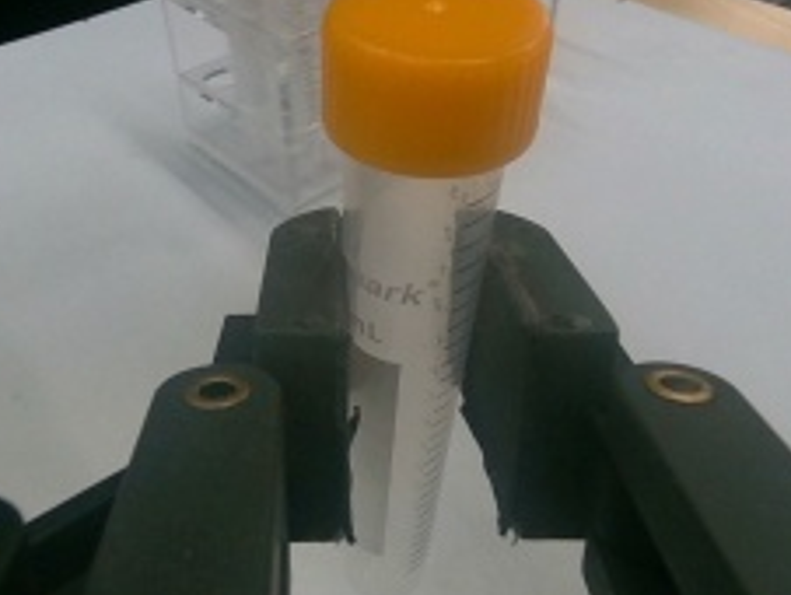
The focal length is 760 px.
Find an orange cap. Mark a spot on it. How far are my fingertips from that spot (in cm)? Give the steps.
Where the fingertips would meet: pixel (409, 327), depth ~ 11.2 cm
Orange cap: pixel (435, 64), depth ~ 5.4 cm
Forward = object depth - fingertip depth = 5.4 - 11.2 = -5.8 cm
Right of the fingertips ~ -0.3 cm
Down from the fingertips ~ -2.2 cm
Straight-line distance = sqrt(forward**2 + right**2 + down**2) = sqrt((-5.8)**2 + (-0.3)**2 + (-2.2)**2) = 6.2 cm
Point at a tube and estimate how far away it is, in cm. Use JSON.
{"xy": [421, 299], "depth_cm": 7.3}
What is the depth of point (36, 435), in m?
0.228
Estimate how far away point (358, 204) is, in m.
0.068
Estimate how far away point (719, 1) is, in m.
0.485
